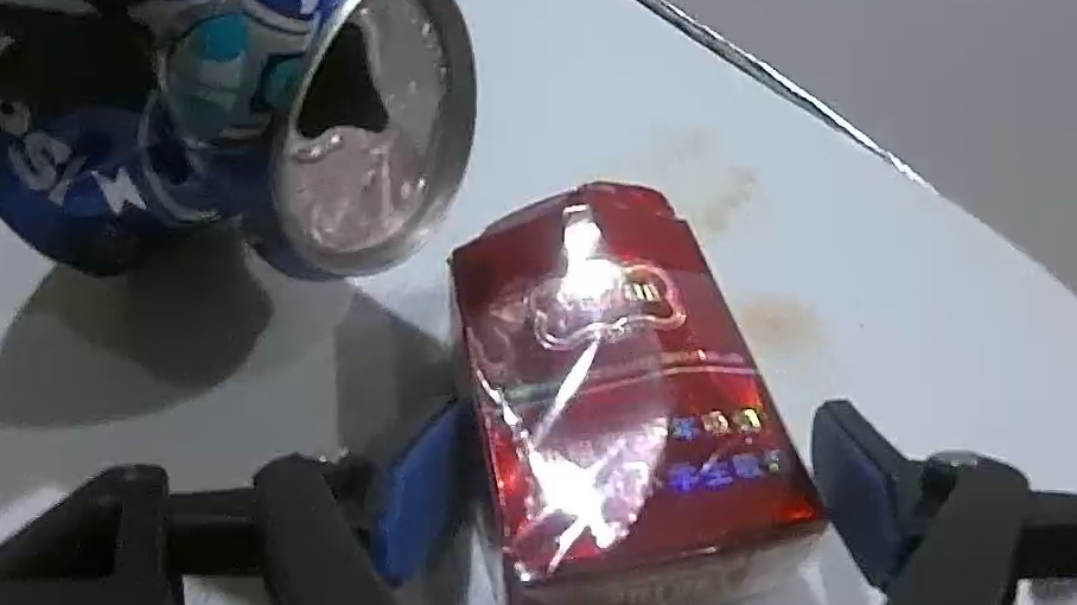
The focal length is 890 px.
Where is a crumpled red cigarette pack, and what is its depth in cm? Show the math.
Location: (630, 400)
Opposite edges: (479, 437), (758, 369)
Apparent size = √((758 − 479)² + (437 − 369)²) = 287 px
Real size ≈ 4.4 cm
Depth = focal length × real size ÷ apparent size = 890 × 4.4 ÷ 287 = 13.6 cm
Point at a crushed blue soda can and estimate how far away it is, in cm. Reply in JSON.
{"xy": [215, 103], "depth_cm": 12.2}
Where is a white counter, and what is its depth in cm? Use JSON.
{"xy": [37, 329], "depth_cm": 16.8}
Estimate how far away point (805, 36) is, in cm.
97.1
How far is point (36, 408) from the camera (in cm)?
15.2
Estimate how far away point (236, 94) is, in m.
0.12
